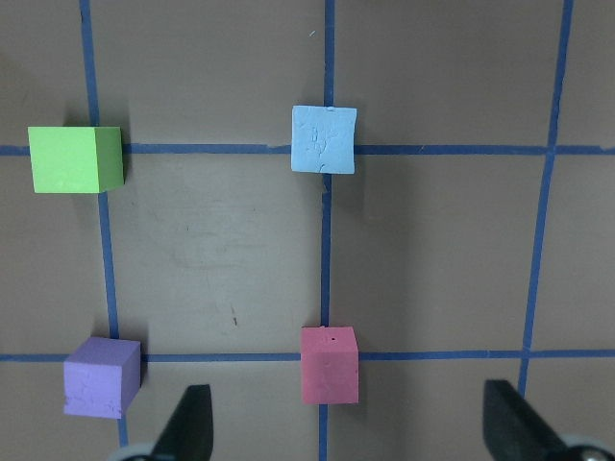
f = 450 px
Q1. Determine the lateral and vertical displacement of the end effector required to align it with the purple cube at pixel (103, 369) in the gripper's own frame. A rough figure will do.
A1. 22 cm to the left and 11 cm down

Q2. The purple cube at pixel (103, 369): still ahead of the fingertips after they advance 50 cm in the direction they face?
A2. no

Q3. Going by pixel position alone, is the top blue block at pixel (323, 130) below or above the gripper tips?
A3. above

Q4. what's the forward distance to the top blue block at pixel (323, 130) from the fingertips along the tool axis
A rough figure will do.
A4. 27 cm

